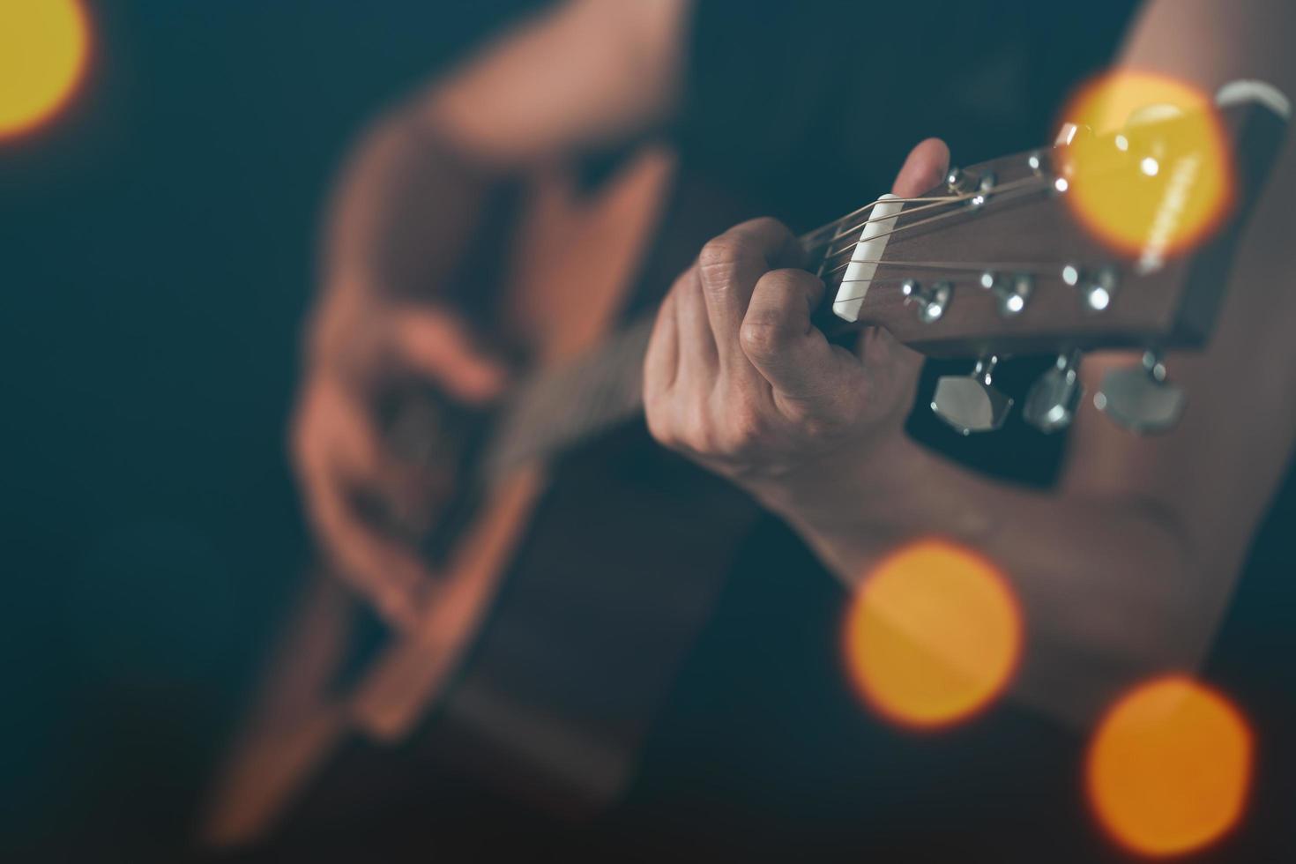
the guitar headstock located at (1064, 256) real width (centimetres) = 7.8
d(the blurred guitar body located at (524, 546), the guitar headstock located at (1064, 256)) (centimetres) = 40.5
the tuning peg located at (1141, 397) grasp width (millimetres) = 21
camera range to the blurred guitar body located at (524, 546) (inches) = 28.1
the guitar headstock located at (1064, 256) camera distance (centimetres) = 36.7
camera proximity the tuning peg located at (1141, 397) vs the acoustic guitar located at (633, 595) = tuning peg
